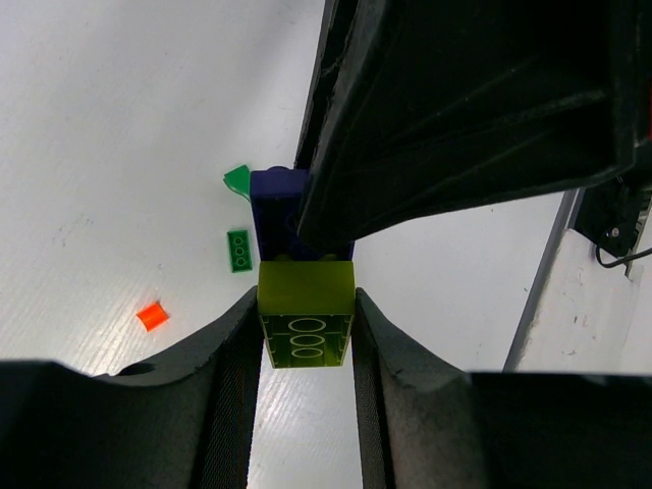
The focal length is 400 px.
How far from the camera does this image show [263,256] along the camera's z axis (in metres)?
0.131

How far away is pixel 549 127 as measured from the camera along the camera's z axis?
8.8 centimetres

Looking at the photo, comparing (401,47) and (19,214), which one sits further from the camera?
(19,214)

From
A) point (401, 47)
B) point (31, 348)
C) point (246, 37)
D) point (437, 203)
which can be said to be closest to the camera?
point (401, 47)

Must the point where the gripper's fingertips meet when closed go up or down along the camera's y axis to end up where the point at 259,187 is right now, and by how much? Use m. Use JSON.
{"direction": "up", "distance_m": 0.034}

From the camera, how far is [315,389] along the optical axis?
1.068ft

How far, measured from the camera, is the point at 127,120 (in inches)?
11.69

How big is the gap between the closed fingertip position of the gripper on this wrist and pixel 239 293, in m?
0.175

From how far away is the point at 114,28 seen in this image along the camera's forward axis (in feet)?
0.981

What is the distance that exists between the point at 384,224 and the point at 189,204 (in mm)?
229

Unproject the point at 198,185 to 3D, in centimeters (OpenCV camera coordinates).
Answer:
(-9.8, -4.7, 30.9)

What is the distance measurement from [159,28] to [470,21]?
0.313 m

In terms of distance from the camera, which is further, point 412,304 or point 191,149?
point 412,304

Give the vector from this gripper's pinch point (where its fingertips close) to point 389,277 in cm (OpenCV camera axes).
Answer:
(6.3, 0.9, 20.3)

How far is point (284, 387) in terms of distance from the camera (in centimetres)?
31.8

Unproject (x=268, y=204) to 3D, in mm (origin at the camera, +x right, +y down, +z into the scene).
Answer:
(-16, -12, 111)

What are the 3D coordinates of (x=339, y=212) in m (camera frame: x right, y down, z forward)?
(0.004, -0.009, 0.108)

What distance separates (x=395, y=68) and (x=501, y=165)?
3.8cm

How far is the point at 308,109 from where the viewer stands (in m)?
0.108

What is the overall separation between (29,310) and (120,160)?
12.1 cm

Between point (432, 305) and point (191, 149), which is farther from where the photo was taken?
point (432, 305)

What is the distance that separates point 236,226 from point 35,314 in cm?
15.0

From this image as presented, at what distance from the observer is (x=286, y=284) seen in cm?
12.7

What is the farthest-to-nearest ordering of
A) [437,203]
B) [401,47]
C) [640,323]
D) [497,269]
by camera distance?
[640,323] → [497,269] → [437,203] → [401,47]

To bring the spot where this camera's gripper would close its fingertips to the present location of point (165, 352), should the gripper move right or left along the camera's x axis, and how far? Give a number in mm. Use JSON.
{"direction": "left", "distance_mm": 29}

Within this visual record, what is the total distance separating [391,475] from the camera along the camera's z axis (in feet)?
0.225

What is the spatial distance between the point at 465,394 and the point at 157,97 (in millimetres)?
330
